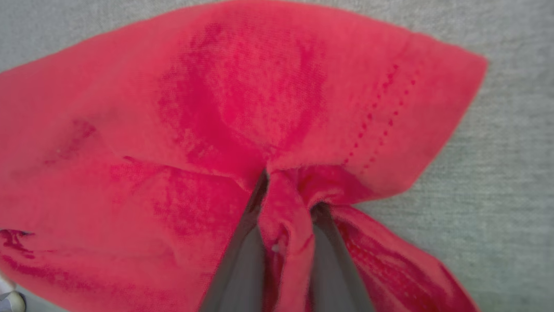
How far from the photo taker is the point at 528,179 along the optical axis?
68mm

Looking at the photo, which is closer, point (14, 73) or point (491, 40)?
point (491, 40)

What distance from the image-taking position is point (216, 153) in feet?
0.32

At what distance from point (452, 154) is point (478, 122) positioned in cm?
1.1

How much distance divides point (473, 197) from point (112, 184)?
0.14m

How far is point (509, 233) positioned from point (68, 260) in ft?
0.68

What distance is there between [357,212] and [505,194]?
0.04 metres

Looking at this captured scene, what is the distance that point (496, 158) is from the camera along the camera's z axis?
0.07m

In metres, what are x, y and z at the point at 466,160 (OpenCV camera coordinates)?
(0.055, 0.001, 0.073)

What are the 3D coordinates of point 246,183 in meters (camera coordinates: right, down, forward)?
(-0.011, 0.010, 0.095)

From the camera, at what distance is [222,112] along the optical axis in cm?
9.2

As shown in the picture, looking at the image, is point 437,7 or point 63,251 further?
point 63,251

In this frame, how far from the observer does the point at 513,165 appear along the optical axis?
0.07 meters

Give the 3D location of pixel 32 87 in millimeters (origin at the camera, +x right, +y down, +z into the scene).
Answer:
(-129, -36, 129)

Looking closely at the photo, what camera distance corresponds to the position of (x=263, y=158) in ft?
0.30

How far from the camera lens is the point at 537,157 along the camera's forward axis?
0.218 ft

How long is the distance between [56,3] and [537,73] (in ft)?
0.65

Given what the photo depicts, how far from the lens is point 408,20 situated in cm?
7.1

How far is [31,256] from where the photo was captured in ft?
0.52
